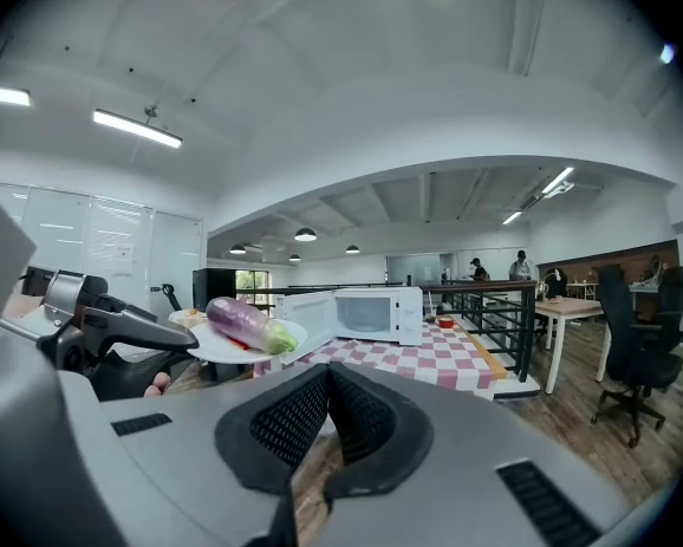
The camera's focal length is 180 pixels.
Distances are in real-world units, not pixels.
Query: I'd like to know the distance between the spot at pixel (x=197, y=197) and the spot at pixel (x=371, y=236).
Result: Around 5.10 meters.
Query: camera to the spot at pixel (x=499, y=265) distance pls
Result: Around 4.60 meters.
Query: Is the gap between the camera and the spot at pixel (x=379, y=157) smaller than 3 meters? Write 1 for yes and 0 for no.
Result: 1
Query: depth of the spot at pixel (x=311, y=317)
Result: Around 0.73 meters.
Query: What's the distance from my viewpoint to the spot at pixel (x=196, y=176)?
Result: Around 2.60 meters.
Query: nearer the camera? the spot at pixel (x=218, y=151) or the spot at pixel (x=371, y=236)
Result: The spot at pixel (x=218, y=151).
